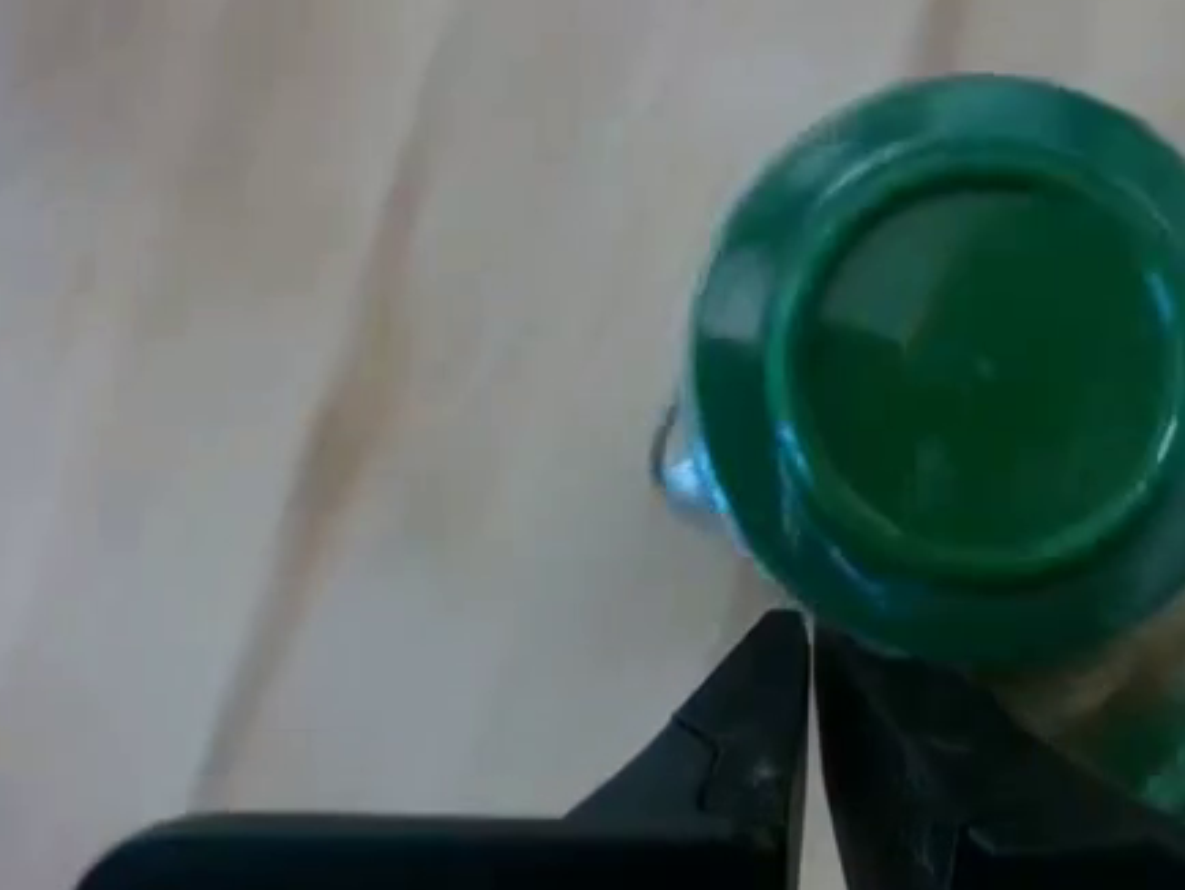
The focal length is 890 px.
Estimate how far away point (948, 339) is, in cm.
6.1
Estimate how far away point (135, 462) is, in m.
0.172
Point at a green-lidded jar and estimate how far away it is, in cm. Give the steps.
Location: (978, 397)
Edges: (879, 646), (1085, 96)
Size in pixels = √((1085 − 879)² + (646 − 96)²) = 587 px
Actual size ≈ 4.2 cm
Distance from the camera = focal length × actual size ÷ size in pixels = 890 × 4.2 ÷ 587 = 6.4 cm
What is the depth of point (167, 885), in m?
0.035
